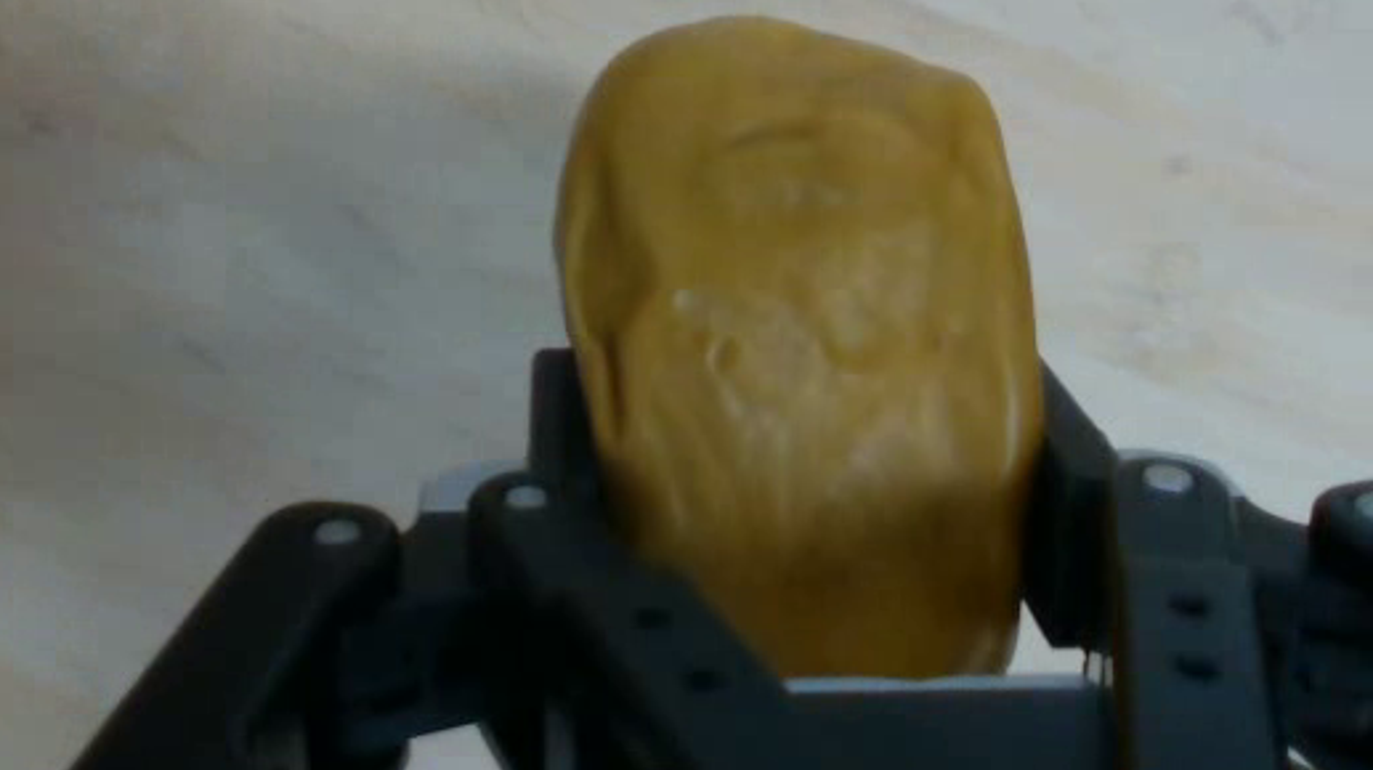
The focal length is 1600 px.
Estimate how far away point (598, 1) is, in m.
0.28
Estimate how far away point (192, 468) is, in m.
0.27
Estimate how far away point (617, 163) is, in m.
0.17
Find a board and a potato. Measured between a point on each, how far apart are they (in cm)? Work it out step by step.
Board: pixel (471, 86), depth ~ 27.7 cm
Potato: pixel (803, 341), depth ~ 15.6 cm
Offset across the image ~ 5.2 cm
Depth offset = 27.7 - 15.6 = 12.1 cm
Straight-line distance = sqrt(offset across the image**2 + depth offset**2) = sqrt(5.2**2 + 12.1**2) = 13.2 cm
